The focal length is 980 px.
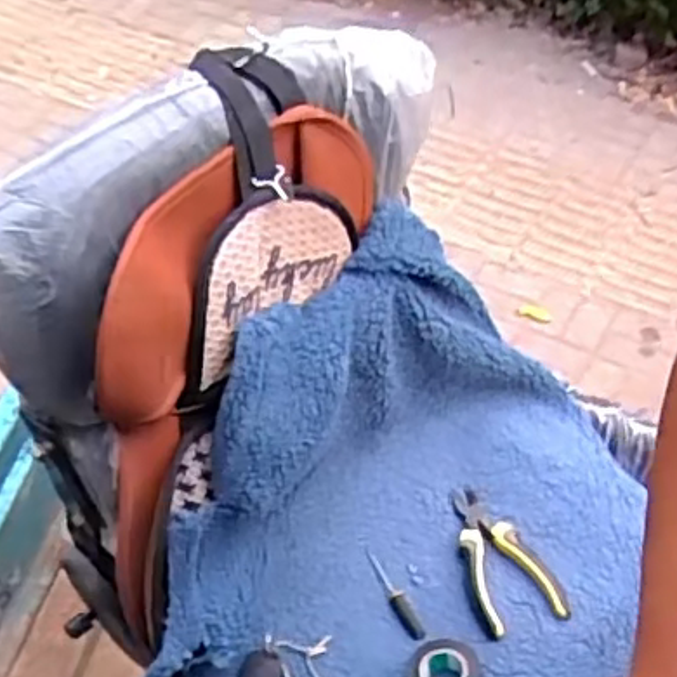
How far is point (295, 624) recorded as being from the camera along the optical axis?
801 millimetres

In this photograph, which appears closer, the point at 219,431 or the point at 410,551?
the point at 219,431

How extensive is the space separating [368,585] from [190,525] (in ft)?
0.65

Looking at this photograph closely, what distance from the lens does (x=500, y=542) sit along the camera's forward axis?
86.4 centimetres

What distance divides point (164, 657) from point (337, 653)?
6.24 inches

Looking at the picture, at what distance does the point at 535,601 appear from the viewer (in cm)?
80.8

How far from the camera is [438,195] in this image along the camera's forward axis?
9.339 feet

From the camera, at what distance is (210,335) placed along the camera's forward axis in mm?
719

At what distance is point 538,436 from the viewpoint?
935 millimetres

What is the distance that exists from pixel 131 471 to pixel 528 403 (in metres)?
0.41

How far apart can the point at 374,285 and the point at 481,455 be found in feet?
0.72

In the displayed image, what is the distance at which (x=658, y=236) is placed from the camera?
2.78m

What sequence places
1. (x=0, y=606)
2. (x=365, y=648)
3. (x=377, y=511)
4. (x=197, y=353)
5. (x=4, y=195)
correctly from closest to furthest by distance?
(x=4, y=195) → (x=197, y=353) → (x=365, y=648) → (x=377, y=511) → (x=0, y=606)

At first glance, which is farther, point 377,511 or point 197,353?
point 377,511

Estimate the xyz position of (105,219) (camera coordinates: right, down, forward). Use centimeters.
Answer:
(-15.1, -7.6, 64.7)

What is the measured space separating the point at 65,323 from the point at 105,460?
4.74 inches

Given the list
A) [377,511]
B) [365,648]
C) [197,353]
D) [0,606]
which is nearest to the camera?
[197,353]

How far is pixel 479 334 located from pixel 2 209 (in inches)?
17.74

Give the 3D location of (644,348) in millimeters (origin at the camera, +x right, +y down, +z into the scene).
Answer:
(775, 26, 2489)

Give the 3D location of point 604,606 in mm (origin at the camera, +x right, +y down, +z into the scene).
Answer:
(225, 226, 807)

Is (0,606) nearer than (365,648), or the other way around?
(365,648)

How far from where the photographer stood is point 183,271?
689 mm

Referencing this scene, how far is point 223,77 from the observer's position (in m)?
0.71
